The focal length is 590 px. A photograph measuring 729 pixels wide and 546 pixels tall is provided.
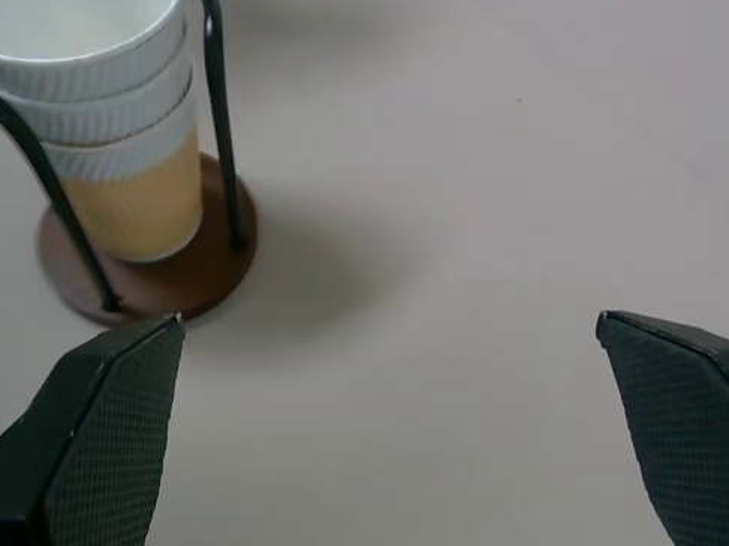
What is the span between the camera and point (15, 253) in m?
0.28

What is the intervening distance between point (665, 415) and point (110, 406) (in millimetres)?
76

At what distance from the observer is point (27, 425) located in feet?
0.21

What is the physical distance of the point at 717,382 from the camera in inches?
2.94

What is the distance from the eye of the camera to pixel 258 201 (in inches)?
12.05

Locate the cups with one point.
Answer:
(84, 45)

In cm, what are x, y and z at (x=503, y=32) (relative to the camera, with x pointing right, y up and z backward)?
(9.4, 16.4, -40.5)

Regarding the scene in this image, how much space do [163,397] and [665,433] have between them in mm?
74

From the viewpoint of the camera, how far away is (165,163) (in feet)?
0.71

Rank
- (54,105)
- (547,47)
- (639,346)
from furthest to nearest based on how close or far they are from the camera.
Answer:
(547,47) > (54,105) > (639,346)

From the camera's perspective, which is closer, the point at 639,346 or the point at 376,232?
the point at 639,346

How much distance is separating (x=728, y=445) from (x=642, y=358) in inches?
0.84

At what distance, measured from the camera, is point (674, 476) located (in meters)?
0.08

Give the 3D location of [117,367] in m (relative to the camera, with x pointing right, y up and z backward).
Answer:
(-0.031, -0.012, -0.072)

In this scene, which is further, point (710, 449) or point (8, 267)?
point (8, 267)

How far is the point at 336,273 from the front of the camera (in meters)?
0.29

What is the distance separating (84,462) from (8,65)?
0.474ft

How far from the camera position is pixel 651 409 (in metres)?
0.09
